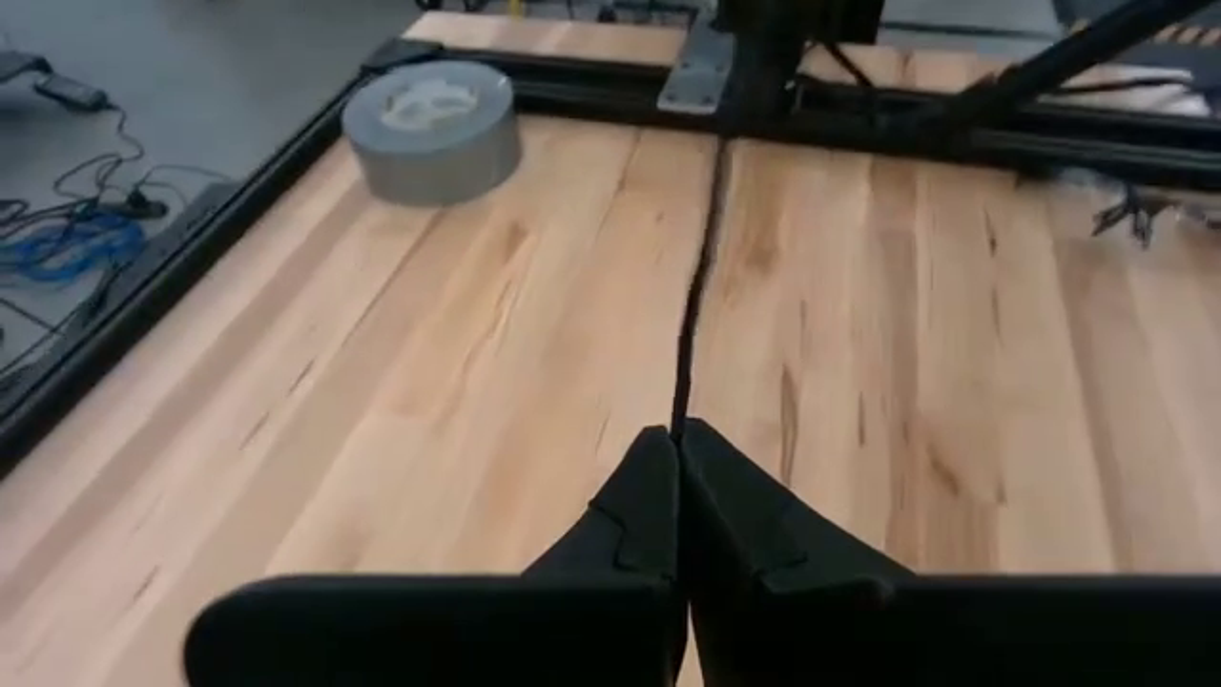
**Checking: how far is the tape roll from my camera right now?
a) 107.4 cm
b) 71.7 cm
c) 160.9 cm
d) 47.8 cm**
d

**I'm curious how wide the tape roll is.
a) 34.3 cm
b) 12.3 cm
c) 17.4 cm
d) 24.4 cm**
b

